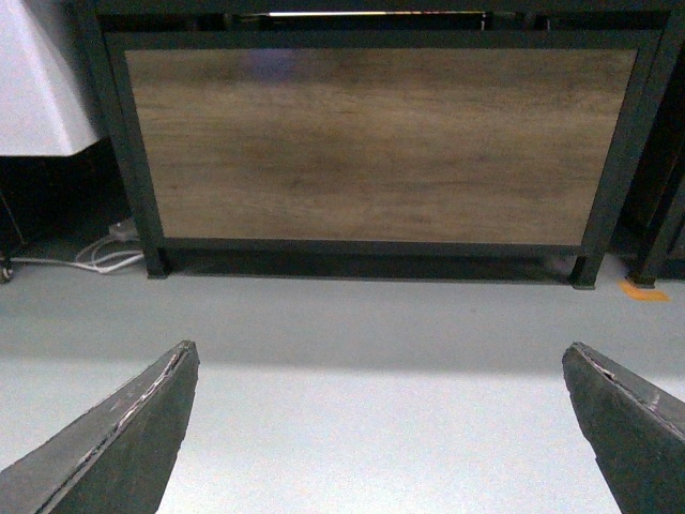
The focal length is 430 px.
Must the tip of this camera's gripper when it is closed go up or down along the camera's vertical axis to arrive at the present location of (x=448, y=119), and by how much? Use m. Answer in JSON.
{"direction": "up", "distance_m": 0.300}

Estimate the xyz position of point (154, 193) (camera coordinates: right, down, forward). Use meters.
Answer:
(-0.423, -0.155, 0.954)

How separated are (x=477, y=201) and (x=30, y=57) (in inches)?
35.76

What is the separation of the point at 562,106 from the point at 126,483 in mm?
926

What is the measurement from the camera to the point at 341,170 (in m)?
0.893

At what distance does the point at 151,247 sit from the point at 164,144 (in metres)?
0.274

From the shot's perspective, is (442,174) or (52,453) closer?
(52,453)

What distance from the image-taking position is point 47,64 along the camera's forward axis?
80.2 cm

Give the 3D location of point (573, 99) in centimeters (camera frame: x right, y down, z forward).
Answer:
(43.6, -30.8, 79.9)

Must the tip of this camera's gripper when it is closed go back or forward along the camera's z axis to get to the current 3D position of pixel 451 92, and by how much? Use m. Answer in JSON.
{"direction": "forward", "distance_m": 0.703}

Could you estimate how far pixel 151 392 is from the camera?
7.9 centimetres

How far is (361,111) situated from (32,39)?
24.05 inches

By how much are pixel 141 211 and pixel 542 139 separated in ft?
2.886

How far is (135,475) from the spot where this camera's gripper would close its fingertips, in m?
0.054

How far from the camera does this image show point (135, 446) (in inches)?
2.93

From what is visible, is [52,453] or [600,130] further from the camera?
[600,130]

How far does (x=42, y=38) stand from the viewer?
790 millimetres

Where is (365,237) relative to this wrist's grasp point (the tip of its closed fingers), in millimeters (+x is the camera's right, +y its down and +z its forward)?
(44, -79, 872)

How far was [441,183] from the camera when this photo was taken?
0.895 meters

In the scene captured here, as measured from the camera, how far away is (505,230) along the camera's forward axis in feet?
3.097

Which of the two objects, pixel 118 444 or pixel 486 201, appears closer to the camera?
pixel 118 444

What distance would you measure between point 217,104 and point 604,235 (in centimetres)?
87.1

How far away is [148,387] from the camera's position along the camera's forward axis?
8.0 cm

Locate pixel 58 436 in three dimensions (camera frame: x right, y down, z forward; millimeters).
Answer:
(-46, 28, 68)

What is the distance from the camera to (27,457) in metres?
0.064
